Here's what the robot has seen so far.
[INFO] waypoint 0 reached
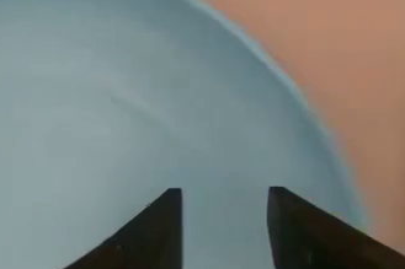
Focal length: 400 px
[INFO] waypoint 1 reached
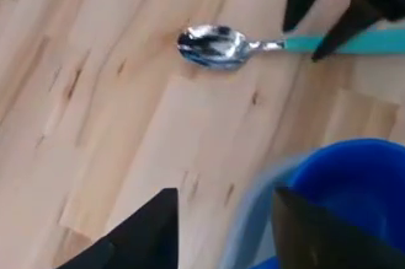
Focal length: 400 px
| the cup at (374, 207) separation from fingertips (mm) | 184 |
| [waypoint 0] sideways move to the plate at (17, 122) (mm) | left: 82 |
